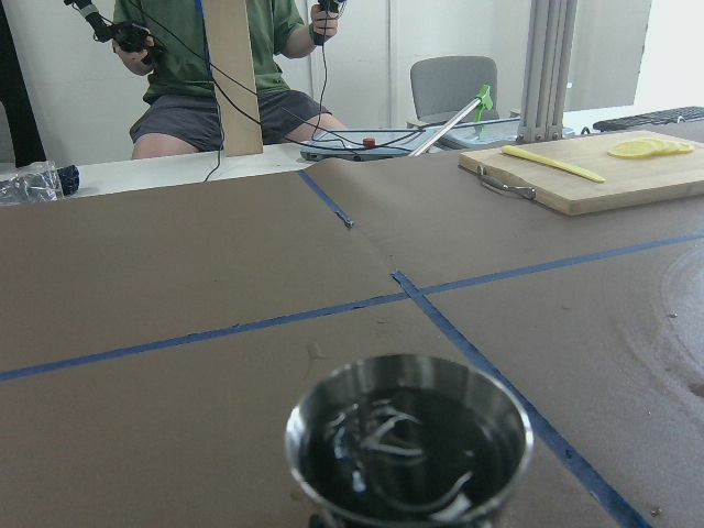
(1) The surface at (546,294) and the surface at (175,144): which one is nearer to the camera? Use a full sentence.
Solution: Looking at the surface at (546,294) and the surface at (175,144), the camera sits closer to the surface at (546,294).
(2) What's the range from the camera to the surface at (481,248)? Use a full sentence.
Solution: From where the picture was taken, the surface at (481,248) is about 461mm away.
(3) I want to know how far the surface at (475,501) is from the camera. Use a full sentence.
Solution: The surface at (475,501) is at a depth of 205mm.
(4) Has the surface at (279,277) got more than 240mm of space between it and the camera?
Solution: Yes
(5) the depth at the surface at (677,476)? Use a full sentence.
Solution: The surface at (677,476) sits 228mm from the camera.
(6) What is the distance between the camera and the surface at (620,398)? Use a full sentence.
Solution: From the viewpoint of this photo, the surface at (620,398) is 276mm away.
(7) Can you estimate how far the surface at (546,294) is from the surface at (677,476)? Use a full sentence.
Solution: A straight line from the surface at (677,476) to the surface at (546,294) would be 171mm long.
